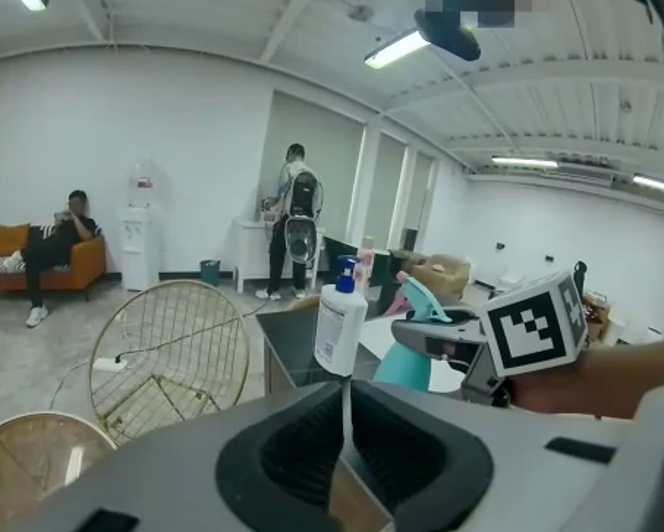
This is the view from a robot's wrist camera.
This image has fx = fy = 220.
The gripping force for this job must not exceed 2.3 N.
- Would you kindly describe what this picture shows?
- A wide-angle view past a gripper's dark jaws shows bottles nearby, a second gripper device bearing a black-and-white marker, and a bright room with wire-frame furniture, a person seated on an orange sofa and another standing with a backpack.
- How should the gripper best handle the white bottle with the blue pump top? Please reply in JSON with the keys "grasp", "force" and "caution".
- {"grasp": "Close around the middle of the body, keeping it upright", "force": "Gentle but firm", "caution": "Avoid pressing the pump top, as it may dispense the contents"}
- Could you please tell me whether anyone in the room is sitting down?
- Yes, someone is sitting on the orange sofa.
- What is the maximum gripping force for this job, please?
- It is 2.3 N.
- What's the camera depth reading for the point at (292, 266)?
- 8.8 ft
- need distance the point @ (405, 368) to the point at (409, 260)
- 10.6 ft
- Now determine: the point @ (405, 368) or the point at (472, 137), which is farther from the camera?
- the point at (472, 137)
